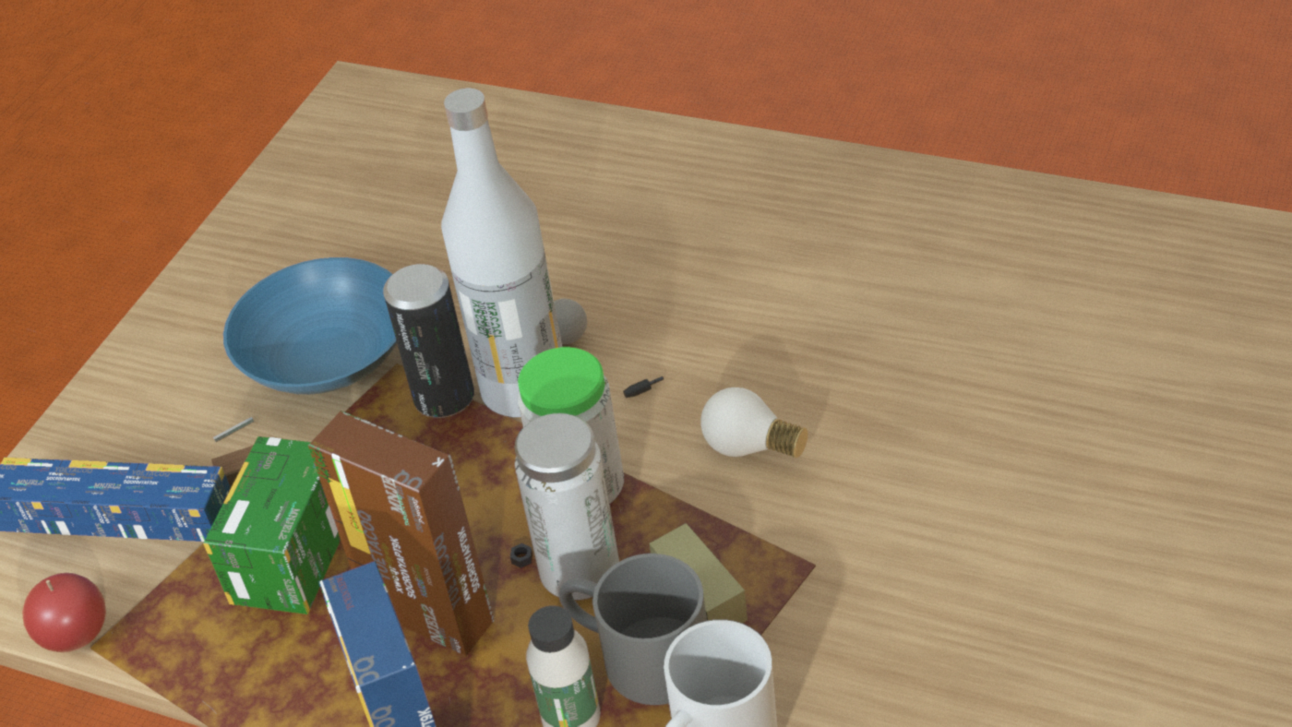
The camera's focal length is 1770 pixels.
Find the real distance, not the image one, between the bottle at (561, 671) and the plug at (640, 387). approx. 0.35 m
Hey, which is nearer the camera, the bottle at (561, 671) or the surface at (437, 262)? the bottle at (561, 671)
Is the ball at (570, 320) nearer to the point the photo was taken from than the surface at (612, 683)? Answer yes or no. no
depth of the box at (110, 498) approx. 1.41 m
